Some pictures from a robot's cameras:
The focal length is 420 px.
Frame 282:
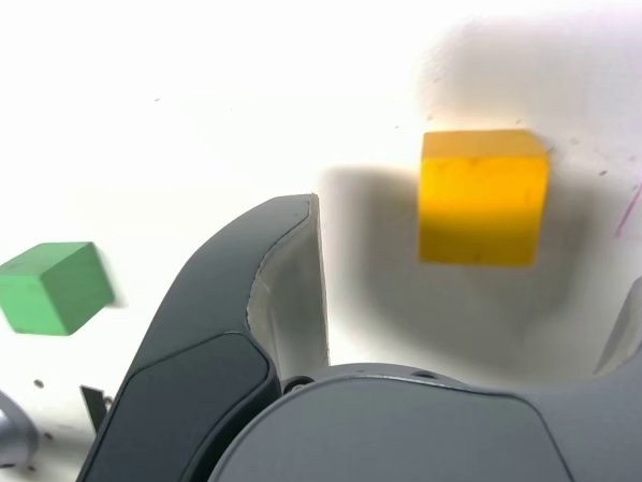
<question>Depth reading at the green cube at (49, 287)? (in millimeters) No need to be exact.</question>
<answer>The green cube at (49, 287) sits about 217mm away.</answer>
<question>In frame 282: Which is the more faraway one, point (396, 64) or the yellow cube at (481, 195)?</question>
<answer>Farther: point (396, 64)</answer>
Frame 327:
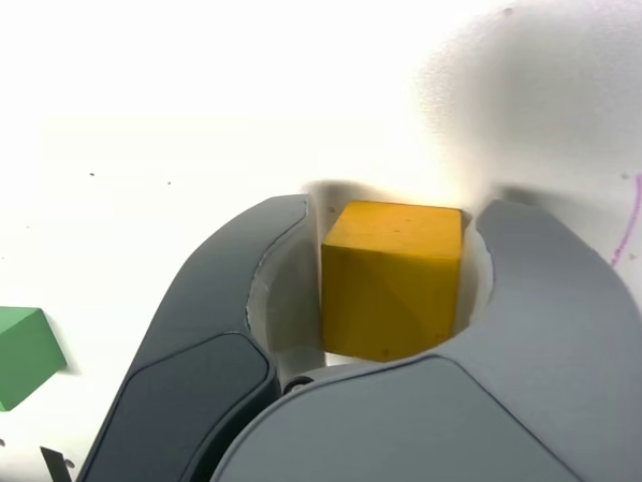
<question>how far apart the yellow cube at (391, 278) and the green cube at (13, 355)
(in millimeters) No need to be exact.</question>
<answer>Roughly 214mm.</answer>
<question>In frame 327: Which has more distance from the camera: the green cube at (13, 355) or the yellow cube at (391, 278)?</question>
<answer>Looks like the green cube.</answer>
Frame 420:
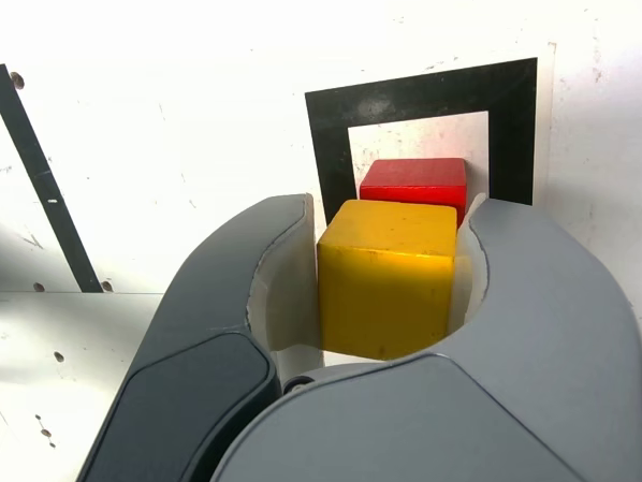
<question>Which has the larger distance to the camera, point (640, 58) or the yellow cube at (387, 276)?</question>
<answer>Point (640, 58) is further.</answer>
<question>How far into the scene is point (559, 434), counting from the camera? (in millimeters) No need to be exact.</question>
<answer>54mm.</answer>
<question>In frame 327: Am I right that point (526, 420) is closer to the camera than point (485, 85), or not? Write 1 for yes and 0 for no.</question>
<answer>1</answer>
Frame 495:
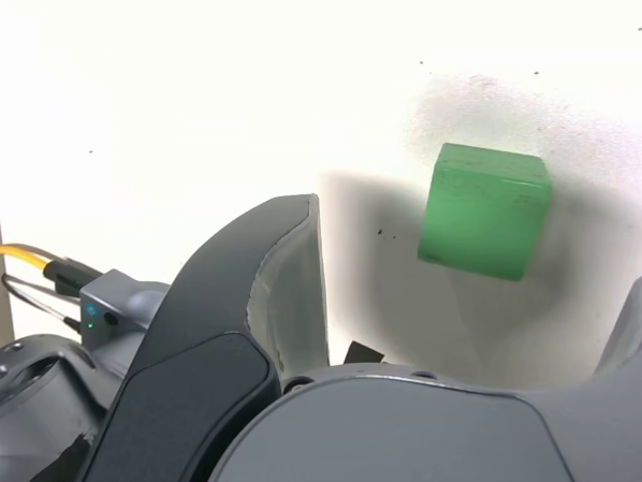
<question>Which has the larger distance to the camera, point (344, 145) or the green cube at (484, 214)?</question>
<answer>Point (344, 145) sits farther back.</answer>
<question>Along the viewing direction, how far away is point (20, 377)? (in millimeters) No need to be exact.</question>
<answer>Roughly 197mm.</answer>
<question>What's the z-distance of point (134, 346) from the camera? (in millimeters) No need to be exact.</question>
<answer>The depth is 253mm.</answer>
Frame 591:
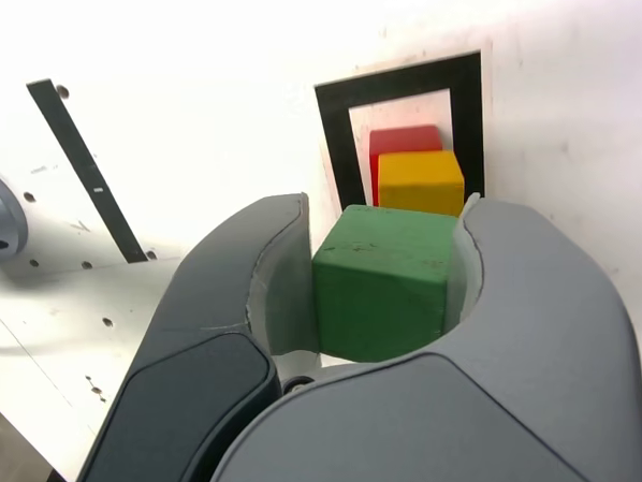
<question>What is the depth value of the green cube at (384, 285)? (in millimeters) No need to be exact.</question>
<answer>Its depth is about 120mm.</answer>
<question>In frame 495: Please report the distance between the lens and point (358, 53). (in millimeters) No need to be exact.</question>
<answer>Estimated at 180mm.</answer>
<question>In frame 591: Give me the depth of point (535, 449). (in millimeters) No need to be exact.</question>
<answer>Roughly 52mm from the viewpoint.</answer>
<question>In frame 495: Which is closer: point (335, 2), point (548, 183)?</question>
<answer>Point (548, 183), it seems.</answer>
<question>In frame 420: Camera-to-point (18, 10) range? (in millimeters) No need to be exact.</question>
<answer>About 213mm.</answer>
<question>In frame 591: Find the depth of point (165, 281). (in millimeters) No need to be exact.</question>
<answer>It's about 358mm away.</answer>
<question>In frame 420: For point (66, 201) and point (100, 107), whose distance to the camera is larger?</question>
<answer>I think point (66, 201).</answer>
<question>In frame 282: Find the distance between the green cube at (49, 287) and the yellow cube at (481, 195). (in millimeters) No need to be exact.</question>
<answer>About 214mm apart.</answer>
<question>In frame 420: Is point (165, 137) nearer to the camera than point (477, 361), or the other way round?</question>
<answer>Point (477, 361) is nearer.</answer>
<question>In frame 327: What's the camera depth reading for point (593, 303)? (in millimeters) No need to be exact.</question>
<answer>About 74mm from the camera.</answer>
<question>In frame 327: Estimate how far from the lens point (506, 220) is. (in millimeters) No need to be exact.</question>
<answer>About 99mm.</answer>
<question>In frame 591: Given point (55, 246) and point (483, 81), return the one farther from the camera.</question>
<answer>Point (55, 246) lies farther out.</answer>
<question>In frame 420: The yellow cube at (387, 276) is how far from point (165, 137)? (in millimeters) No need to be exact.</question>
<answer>Straight line: 157mm.</answer>
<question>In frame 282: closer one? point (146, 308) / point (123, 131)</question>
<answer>Point (123, 131) is the nearer one.</answer>
